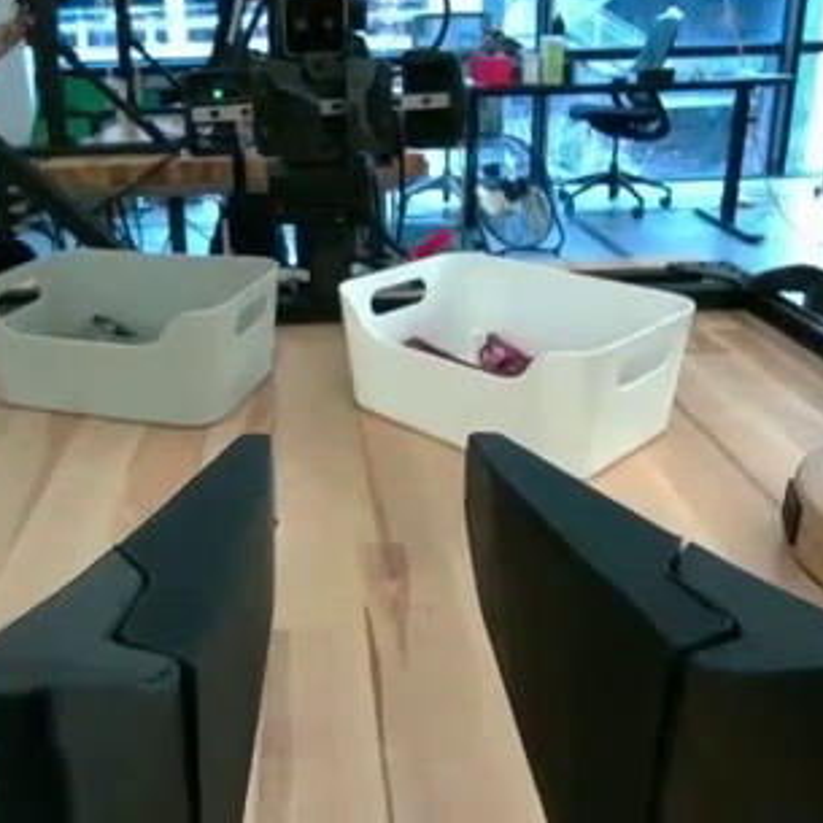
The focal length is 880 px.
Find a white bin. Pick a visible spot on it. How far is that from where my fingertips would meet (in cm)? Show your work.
Where the fingertips would meet: at (390, 481), depth ≈ 10.9 cm
White bin: at (527, 379), depth ≈ 46.9 cm
Forward = object depth − fingertip depth = 46.9 − 10.9 = 36.0 cm
Right of the fingertips ≈ 10.8 cm
Down from the fingertips ≈ 0.7 cm
Total distance = √(forward² + right² + down²) = √(36.0² + 10.8² + 0.7²) = 37.6 cm
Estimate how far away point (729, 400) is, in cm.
58.3
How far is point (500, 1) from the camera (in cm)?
422.2
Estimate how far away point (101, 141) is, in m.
1.906
